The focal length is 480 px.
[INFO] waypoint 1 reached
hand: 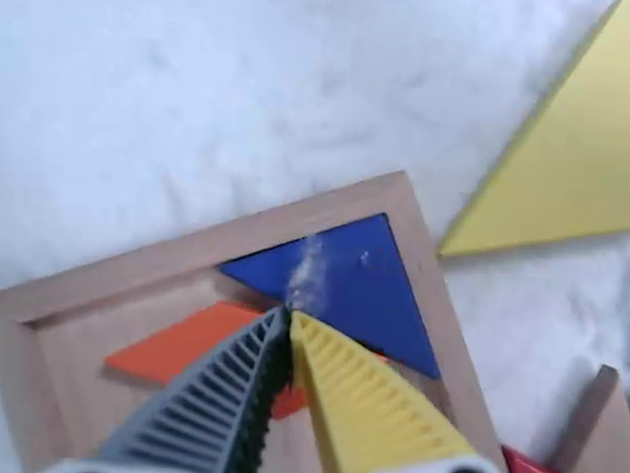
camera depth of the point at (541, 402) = 13.1cm.
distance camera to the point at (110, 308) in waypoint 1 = 11.9cm.
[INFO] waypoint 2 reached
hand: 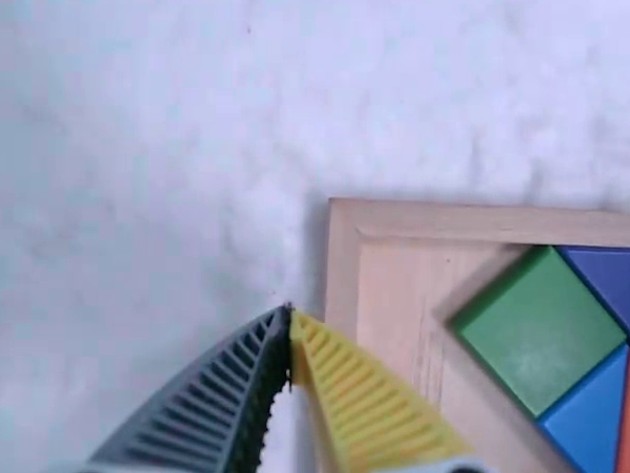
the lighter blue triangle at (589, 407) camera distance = 12.2cm.
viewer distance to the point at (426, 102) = 12.2cm.
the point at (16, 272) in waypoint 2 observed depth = 12.0cm.
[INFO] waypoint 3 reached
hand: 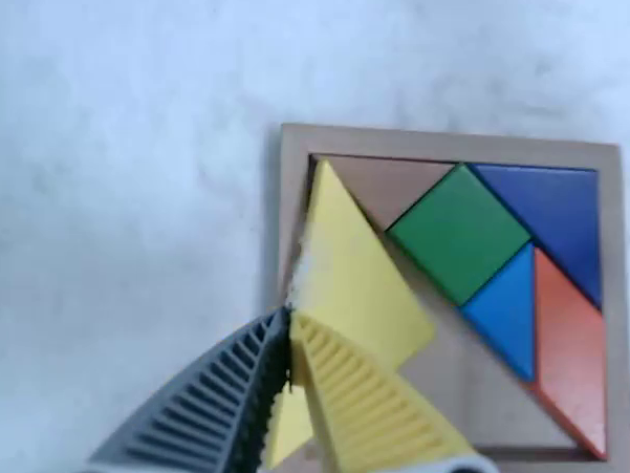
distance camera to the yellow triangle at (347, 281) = 14.1cm.
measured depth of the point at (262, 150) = 14.9cm.
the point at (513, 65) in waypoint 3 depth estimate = 15.8cm.
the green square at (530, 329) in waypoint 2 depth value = 12.0cm.
